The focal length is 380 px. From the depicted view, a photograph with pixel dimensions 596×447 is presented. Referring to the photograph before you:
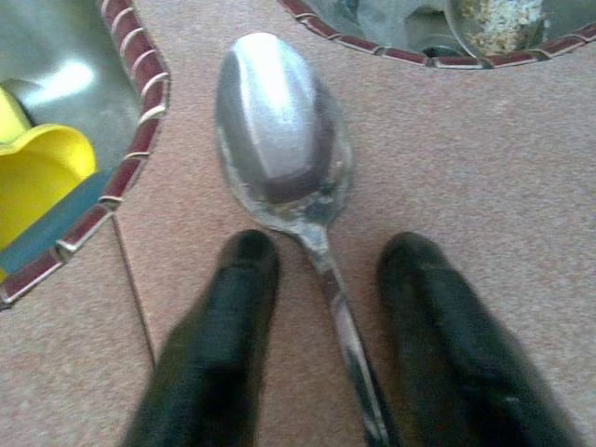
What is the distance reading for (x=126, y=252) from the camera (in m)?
0.115

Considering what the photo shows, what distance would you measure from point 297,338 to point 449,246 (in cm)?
5.0

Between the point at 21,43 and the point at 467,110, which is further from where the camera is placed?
the point at 21,43

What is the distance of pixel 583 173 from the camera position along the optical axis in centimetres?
11.5

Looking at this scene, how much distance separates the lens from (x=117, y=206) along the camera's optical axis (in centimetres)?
12.4

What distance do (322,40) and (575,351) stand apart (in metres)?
0.139

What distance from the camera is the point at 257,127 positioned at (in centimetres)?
10.9

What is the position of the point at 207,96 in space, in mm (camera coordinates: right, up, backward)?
(-35, 50, -146)

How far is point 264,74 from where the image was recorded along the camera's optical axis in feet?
0.363

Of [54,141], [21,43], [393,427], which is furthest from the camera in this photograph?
[21,43]

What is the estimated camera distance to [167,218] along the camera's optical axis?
11.9cm

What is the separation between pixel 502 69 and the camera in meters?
0.139

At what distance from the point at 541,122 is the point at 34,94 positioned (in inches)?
16.85

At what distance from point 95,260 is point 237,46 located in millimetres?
81

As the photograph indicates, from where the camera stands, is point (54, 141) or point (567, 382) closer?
point (567, 382)

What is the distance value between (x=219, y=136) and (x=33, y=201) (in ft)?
0.664

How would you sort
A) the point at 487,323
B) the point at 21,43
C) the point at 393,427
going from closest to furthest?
1. the point at 487,323
2. the point at 393,427
3. the point at 21,43

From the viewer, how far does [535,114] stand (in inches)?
5.01

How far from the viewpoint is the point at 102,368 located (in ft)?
0.325

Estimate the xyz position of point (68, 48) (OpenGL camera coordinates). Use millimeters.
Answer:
(-213, 163, -346)

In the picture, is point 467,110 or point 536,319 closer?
point 536,319

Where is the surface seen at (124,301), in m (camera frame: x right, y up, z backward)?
(-0.050, -0.022, -0.107)

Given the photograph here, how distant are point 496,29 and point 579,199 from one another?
373 mm
